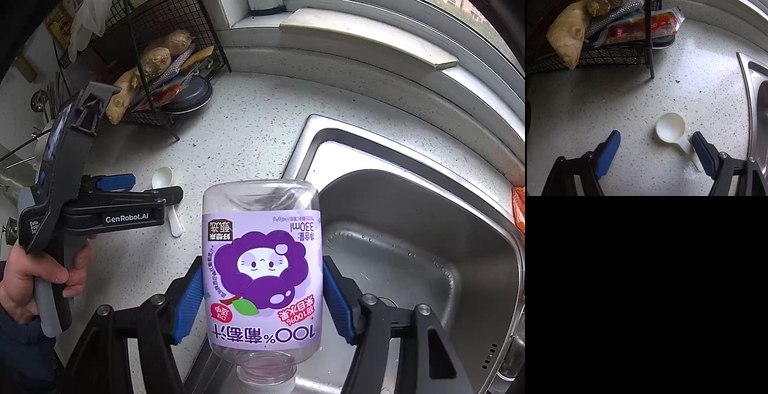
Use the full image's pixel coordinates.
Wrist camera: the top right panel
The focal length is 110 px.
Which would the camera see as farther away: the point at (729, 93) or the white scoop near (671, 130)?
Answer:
From the camera's viewpoint, the farther of the point at (729, 93) and the white scoop near (671, 130) is the point at (729, 93).
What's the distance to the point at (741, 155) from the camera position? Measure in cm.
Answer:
Relative to the camera, the point at (741, 155) sits at a depth of 9.7 cm.
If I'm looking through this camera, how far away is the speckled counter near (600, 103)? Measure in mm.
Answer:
The speckled counter near (600, 103) has a depth from the camera of 132 mm.
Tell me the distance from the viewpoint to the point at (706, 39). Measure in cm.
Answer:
In this image, the depth of the point at (706, 39) is roughly 15.3 cm.
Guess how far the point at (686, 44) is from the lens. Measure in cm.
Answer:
The camera is separated from the point at (686, 44) by 15.1 cm.
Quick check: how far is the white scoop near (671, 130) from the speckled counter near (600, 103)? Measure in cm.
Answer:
In the real scene, the white scoop near (671, 130) and the speckled counter near (600, 103) are separated by 9.2 cm, point to point.
